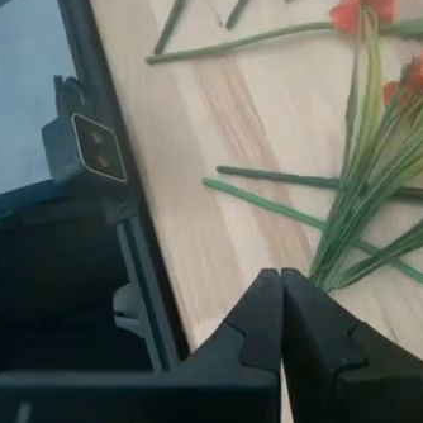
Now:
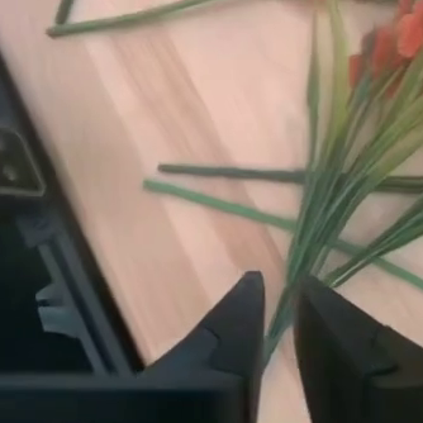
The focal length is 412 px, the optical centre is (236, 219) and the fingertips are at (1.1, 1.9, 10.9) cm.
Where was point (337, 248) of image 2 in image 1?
[359, 248]
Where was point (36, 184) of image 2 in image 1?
[121, 172]
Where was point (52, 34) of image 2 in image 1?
[149, 62]
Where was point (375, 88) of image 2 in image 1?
[405, 108]
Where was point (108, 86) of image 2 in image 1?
[186, 103]
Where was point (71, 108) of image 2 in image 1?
[156, 118]
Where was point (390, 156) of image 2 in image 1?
[409, 166]
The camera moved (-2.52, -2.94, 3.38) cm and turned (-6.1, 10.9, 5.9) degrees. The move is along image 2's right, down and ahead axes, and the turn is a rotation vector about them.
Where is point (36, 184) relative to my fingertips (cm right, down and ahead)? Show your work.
Match in image 1: (121, 172)
Lens distortion: small
With the camera's turn undone = (121, 172) rotated by (6.1, -10.9, -5.9) degrees = (21, 139)
Disparity in y = 139 − 184 = -45 px
Pixels from centre = 139 − 219 = -80 px
Depth = (focal length × move down − pixels from centre × move ahead) ÷ disparity = (412 × (-2.94) − (-80) × 3.38) ÷ (-45) = (-1211.28 − (-270.4)) ÷ (-45) = -940.88 ÷ (-45) = 20.9 cm
Right of the camera = (x − centre x) × depth ÷ focal length = (36 − 236) × 20.9 ÷ 412 = -10.1 cm
Down from the camera = (y − centre y) × depth ÷ focal length = (184 − 219) × 20.9 ÷ 412 = -1.8 cm
Offset = (right, down, depth) − fingertips = (-10.1, -1.8, 20.9) − (1.1, 1.9, 10.9) = (-11.2, -3.7, 10.0) cm
Would closing now pinch that exact spot? no
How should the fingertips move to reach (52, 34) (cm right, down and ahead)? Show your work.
Match in image 1: (149, 62)
Lens distortion: small
With the camera's turn undone = (149, 62) rotated by (6.1, -10.9, -5.9) degrees = (35, 12)
Disparity in y = 12 − 34 = -22 px
Pixels from centre = 12 − 219 = -207 px
Depth = (focal length × move down − pixels from centre × move ahead) ÷ disparity = (412 × (-2.94) − (-207) × 3.38) ÷ (-22) = (-1211.28 − (-699.66)) ÷ (-22) = -511.62 ÷ (-22) = 23.3 cm
Right of the camera = (x − centre x) × depth ÷ focal length = (52 − 236) × 23.3 ÷ 412 = -10.4 cm
Down from the camera = (y − centre y) × depth ÷ focal length = (34 − 219) × 23.3 ÷ 412 = -10.5 cm
Offset = (right, down, depth) − fingertips = (-10.4, -10.5, 23.3) − (1.1, 1.9, 10.9) = (-11.5, -12.4, 12.4) cm
Would closing now pinch that exact spot? no
